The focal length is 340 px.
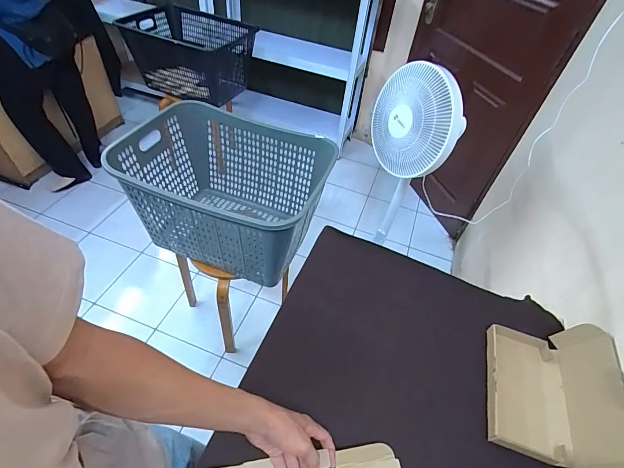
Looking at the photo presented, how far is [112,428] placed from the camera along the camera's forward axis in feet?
1.316

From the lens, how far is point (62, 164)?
1848 mm

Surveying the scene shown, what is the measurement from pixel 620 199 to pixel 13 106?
2.435 m

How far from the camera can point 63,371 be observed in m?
0.317

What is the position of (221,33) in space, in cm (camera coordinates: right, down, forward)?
(-48.3, -106.6, 182.0)

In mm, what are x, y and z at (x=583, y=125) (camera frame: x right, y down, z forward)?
(788, -314, 994)

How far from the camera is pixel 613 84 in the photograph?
2.905 ft

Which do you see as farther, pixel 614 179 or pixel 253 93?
pixel 253 93

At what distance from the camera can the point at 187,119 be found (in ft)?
3.712

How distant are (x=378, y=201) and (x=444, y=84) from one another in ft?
3.658

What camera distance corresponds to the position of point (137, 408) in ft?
1.205

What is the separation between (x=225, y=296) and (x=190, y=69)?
1.282 m

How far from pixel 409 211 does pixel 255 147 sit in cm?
112.0

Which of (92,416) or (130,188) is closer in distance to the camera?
(92,416)

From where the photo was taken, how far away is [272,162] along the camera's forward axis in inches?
47.49

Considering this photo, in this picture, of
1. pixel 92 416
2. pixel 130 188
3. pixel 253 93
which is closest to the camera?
pixel 92 416

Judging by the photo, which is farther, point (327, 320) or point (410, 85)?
point (410, 85)

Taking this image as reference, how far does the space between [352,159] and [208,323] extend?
4.835ft

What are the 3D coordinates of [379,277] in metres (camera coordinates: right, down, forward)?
(0.137, 0.089, 0.699)

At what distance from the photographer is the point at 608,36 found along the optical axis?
813mm

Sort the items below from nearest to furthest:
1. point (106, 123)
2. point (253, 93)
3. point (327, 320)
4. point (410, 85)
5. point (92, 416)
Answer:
1. point (92, 416)
2. point (327, 320)
3. point (410, 85)
4. point (106, 123)
5. point (253, 93)

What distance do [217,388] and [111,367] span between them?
5.08 inches

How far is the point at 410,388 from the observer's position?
573mm
